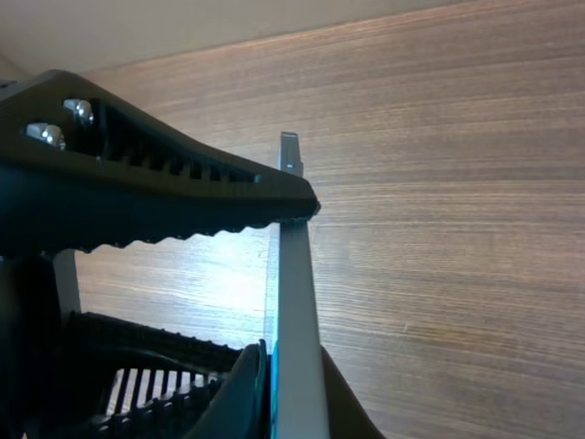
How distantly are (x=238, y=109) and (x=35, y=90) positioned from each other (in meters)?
0.464

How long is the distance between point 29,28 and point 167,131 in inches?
28.37

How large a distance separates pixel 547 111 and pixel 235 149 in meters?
0.344

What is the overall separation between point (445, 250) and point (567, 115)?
17.2 cm

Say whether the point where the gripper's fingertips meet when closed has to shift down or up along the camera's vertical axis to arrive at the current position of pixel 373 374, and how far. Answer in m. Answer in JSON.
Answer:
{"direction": "down", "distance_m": 0.104}

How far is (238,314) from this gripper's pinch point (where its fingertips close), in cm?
33.8

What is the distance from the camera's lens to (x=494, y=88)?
0.409m

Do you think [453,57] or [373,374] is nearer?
[373,374]

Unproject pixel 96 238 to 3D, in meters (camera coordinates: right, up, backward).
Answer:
(-0.038, -0.004, -0.077)

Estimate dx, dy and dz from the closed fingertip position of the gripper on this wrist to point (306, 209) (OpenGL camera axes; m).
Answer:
(0.005, 0.037, -0.008)

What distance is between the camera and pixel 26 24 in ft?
2.052

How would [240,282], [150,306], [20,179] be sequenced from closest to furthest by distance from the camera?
[20,179], [240,282], [150,306]

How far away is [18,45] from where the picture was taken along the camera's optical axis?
26.77 inches

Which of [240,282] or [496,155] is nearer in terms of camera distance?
[496,155]

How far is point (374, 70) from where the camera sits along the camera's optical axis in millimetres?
474

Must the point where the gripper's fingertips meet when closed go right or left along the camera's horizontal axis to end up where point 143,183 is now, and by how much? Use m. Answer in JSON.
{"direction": "left", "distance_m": 0.028}

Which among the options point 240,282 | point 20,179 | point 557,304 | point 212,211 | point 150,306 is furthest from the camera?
point 150,306

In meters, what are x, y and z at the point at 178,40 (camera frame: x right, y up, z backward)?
(-0.175, 0.275, -0.602)

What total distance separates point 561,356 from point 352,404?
323 millimetres

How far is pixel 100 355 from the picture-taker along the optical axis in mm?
140

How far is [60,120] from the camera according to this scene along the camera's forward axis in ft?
0.294

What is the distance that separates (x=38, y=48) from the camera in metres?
0.678

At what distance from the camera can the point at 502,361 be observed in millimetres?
320

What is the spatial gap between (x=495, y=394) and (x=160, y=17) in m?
0.611

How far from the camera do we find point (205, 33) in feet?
1.900

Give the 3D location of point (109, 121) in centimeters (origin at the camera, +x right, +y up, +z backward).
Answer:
(-5.0, 2.7, -10.6)
